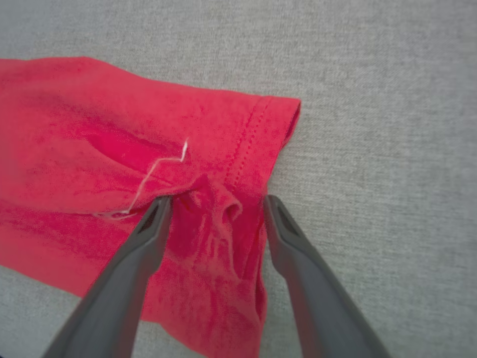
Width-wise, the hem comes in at 1.7 centimetres.
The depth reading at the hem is 10.6 centimetres.
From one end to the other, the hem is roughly 4.5 centimetres.
